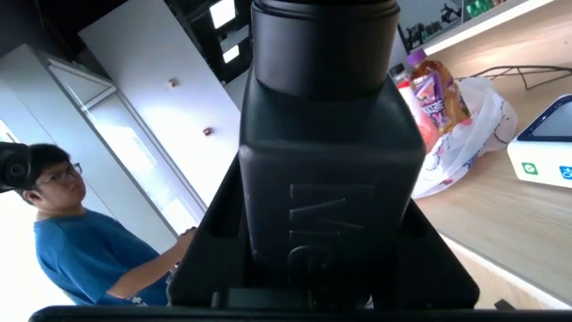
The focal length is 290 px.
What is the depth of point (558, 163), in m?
0.33
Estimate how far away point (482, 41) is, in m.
0.76
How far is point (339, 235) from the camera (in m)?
0.07
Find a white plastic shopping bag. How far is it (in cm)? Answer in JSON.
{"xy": [483, 134], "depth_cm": 46.8}
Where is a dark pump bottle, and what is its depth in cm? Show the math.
Position in the image: (332, 146)
Edge pixels: (240, 136), (420, 136)
Size in pixels = 420 - 240 = 180 px
Actual size ≈ 3.5 cm
Depth = focal length · actual size / size in pixels = 290 · 3.5 / 180 = 5.6 cm
